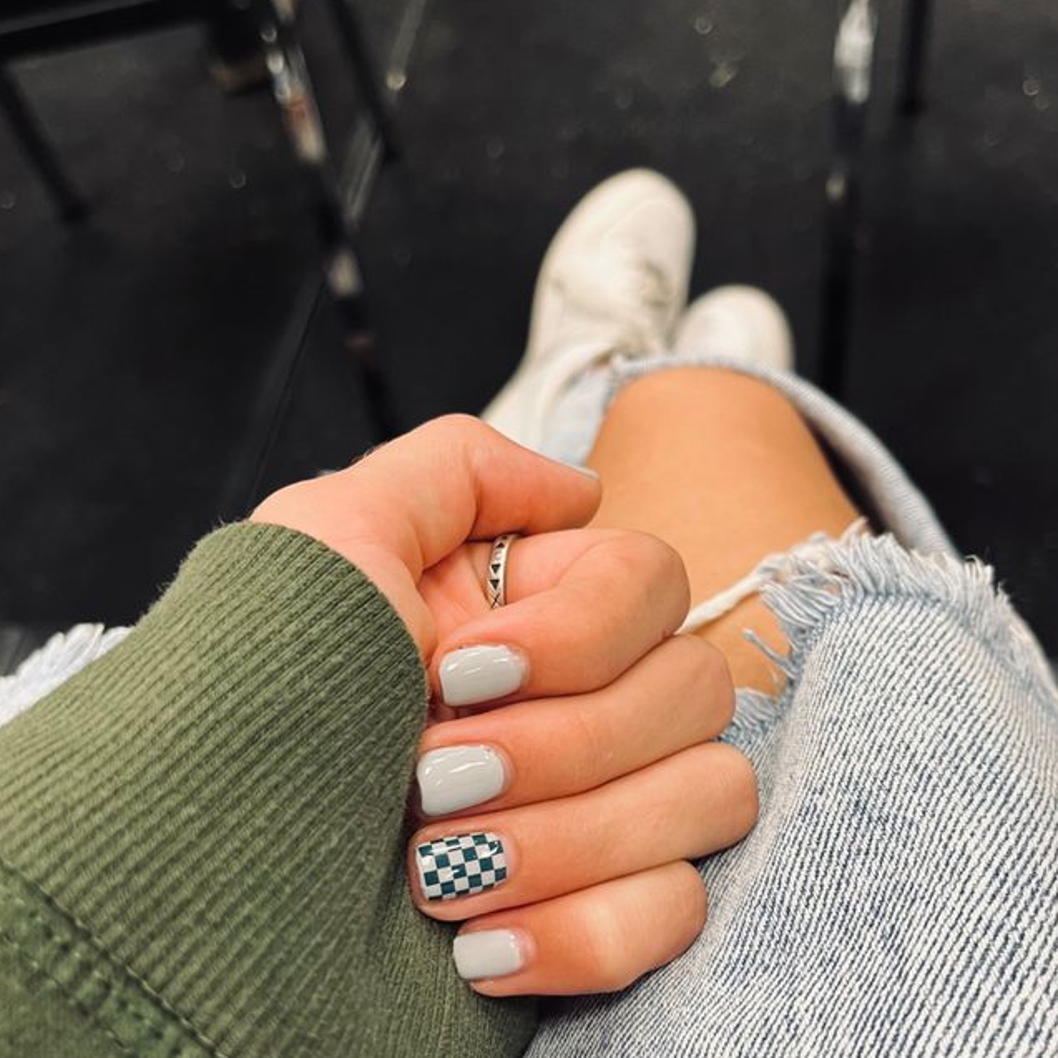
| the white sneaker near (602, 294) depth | 934 mm |
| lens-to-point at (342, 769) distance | 429 mm |
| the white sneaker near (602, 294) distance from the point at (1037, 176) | 358 mm |
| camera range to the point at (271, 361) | 1104 mm |
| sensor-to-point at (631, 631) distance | 478 mm |
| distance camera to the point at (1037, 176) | 1065 mm |
